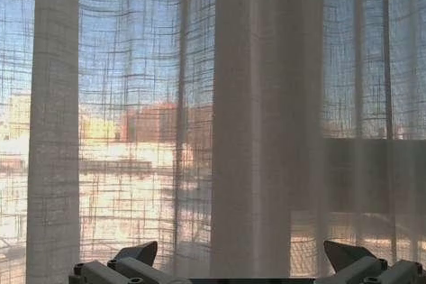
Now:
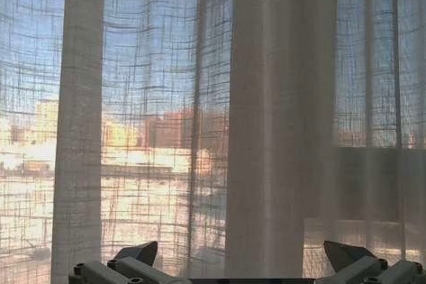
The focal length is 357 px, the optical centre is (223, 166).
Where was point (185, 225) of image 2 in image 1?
[171, 221]
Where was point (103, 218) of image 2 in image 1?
[82, 215]
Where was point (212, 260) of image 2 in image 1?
[198, 256]
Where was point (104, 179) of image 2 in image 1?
[82, 174]
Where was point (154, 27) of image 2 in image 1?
[134, 11]
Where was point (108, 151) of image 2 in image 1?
[86, 144]
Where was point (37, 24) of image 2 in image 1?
[5, 6]
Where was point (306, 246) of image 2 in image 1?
[296, 240]
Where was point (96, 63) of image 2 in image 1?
[72, 49]
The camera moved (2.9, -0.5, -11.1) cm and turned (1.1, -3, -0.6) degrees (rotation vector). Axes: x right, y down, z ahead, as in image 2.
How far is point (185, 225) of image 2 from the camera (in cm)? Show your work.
Match in image 1: (171, 221)
Lens distortion: small
Corrected for the turn = (171, 221) rotated by (-1.1, 3, 0.6) degrees = (189, 227)
Disparity in x = 189 - 185 = 4 px, too small to triangulate
Estimated depth ~ 234.0 cm
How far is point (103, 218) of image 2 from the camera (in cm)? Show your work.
Match in image 1: (82, 215)
Lens distortion: small
Corrected for the turn = (82, 215) rotated by (-1.1, 3, 0.6) degrees = (102, 220)
Disparity in y = 220 - 218 = 2 px, too small to triangulate
Estimated depth ~ 240.2 cm
